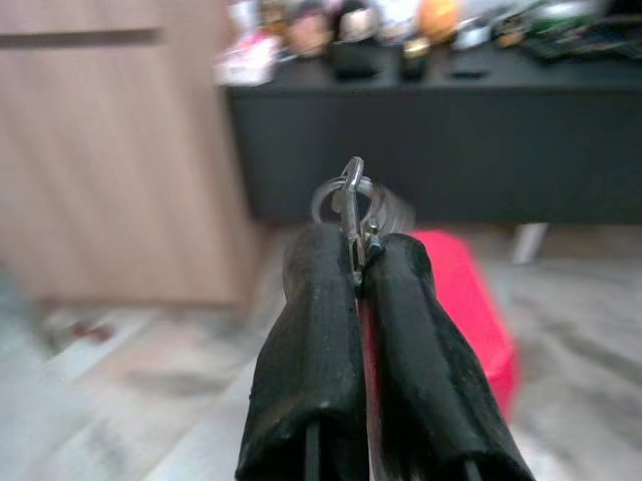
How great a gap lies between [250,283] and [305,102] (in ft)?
1.621

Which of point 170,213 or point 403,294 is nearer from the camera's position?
point 403,294

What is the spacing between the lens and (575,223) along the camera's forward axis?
963 millimetres

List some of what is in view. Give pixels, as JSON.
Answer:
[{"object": "keys", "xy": [351, 200]}]

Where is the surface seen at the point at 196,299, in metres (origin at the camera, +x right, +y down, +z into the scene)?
(-0.328, 0.139, 0.992)

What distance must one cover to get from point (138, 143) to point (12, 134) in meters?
0.227

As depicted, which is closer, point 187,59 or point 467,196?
point 187,59

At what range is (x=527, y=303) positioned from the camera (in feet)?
3.478

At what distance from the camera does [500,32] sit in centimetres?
95.9

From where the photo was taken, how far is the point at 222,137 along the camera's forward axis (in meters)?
0.842

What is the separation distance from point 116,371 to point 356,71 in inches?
34.10

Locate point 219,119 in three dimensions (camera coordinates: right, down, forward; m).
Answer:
(-0.225, -0.251, 0.821)

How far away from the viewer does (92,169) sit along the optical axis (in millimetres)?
746

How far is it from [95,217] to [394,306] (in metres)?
0.909

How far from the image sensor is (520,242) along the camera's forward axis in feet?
3.726

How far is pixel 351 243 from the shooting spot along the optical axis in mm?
95

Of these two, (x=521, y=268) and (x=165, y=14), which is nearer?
(x=165, y=14)

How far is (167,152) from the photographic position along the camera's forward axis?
71.2 centimetres
